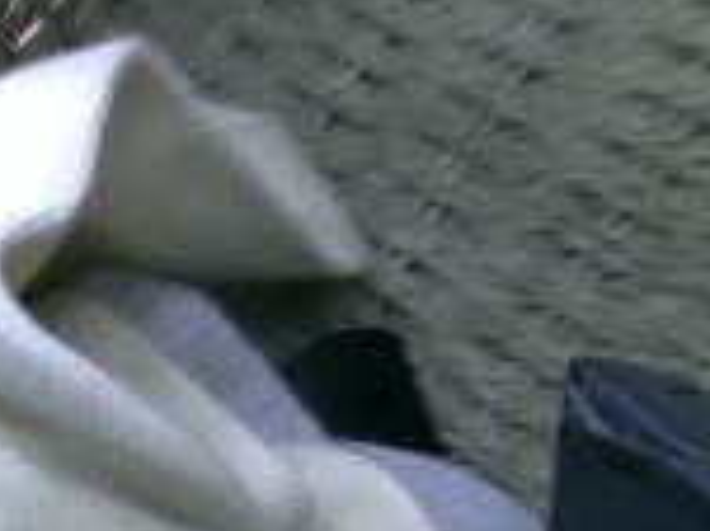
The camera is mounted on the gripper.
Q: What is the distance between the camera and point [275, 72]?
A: 7.8 in.
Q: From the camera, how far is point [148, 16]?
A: 8.0 in.
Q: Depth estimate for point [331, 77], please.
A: 7.8 in.
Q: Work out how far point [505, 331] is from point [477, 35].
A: 2.2 in.
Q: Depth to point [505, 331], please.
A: 7.1 in.
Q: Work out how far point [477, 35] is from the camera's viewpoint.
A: 7.8 in.
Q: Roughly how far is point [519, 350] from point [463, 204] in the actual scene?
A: 1.1 in.
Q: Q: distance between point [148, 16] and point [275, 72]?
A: 1.1 in.
